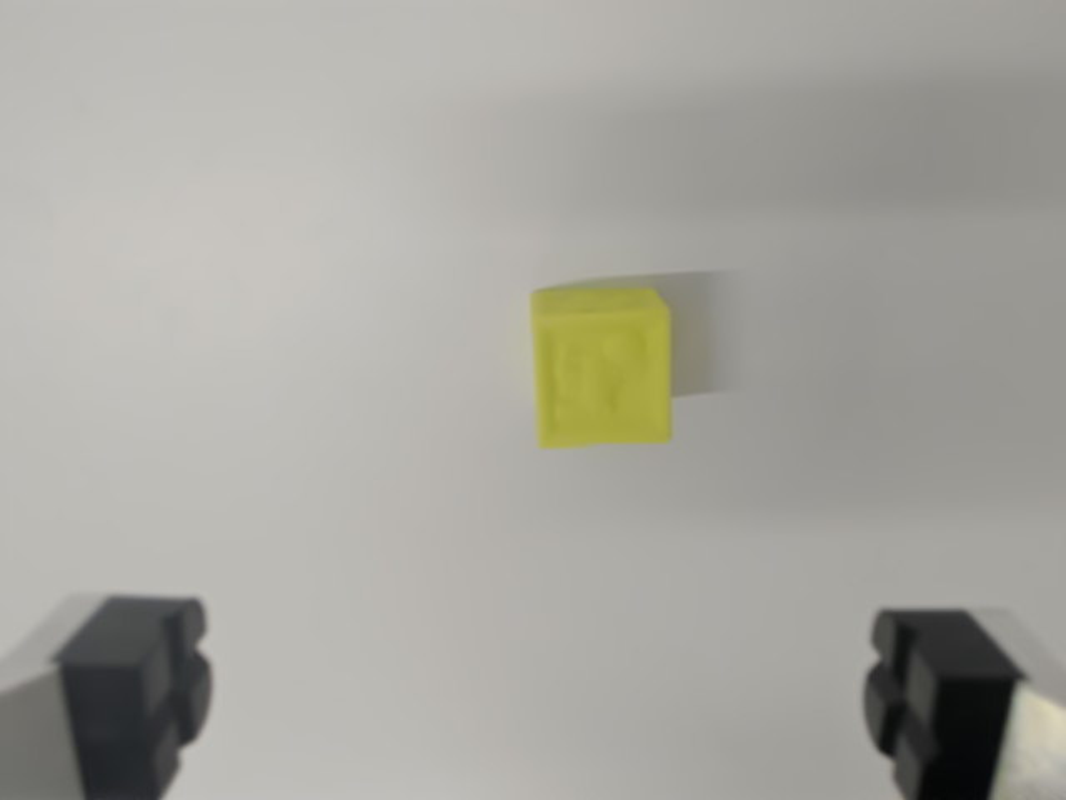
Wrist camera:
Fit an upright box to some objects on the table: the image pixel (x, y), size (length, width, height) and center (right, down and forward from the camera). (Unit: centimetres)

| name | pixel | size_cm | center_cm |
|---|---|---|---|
| yellow cube | [603, 360] | [5.5, 5.2, 5.3] | [2.8, -1.7, 35.2] |

